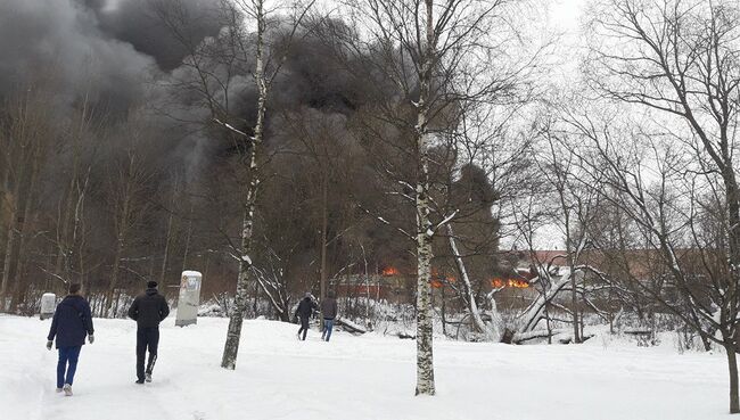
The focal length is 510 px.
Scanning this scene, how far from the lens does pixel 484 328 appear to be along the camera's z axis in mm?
19078

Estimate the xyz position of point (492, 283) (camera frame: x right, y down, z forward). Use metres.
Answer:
(5.79, 3.50, 24.25)

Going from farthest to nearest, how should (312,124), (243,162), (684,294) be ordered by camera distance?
(312,124) → (243,162) → (684,294)

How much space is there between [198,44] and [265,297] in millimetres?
17781

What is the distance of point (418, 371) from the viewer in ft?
22.0

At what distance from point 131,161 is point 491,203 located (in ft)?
62.0

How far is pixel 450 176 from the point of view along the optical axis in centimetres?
730

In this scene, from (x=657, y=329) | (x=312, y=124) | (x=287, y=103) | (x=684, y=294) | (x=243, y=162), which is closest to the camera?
(x=684, y=294)

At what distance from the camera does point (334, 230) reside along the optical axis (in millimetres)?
22703

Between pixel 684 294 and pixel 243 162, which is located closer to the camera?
pixel 684 294

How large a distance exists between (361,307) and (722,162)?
1892cm

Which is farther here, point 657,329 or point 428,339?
point 657,329

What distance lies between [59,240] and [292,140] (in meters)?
13.9

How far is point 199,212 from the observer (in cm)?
2280

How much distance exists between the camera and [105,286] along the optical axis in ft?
83.1

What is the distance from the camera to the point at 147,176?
2256cm

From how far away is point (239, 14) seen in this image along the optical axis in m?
8.77

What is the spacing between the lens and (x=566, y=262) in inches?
966

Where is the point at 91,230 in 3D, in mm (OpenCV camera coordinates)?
(-12237, 901, 22531)

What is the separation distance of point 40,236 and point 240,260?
18.2 meters

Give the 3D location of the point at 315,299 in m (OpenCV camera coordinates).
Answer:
(-2.33, 3.88, 22.09)

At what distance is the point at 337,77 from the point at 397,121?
4.31 ft

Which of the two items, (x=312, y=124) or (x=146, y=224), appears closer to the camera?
(x=312, y=124)
